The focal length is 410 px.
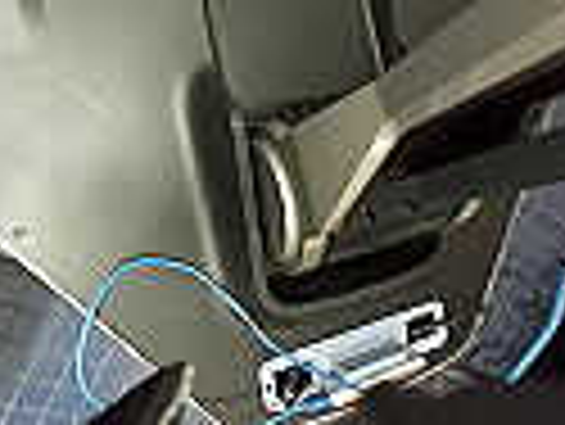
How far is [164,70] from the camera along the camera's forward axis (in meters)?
0.326

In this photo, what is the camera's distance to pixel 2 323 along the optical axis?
1.901ft

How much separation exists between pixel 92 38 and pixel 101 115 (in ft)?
0.191

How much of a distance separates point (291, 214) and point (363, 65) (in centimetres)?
22.1

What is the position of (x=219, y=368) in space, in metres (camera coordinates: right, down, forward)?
(-0.058, 0.143, 0.364)

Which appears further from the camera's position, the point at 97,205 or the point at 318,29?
the point at 318,29

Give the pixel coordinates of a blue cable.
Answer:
(155,264)

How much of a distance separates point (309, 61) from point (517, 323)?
0.986 m

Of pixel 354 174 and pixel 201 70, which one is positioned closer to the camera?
pixel 354 174

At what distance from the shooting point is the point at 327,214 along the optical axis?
0.272 meters

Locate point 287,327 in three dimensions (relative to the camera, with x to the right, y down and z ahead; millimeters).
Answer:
(3, 109, 382)

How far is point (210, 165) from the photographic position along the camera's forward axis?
332 mm

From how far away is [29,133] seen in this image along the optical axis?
290mm

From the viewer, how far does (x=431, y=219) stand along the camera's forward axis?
0.358m

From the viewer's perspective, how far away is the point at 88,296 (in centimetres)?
31.4

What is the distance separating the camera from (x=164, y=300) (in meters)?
0.338

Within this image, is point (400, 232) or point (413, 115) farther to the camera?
point (400, 232)

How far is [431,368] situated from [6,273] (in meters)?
0.594
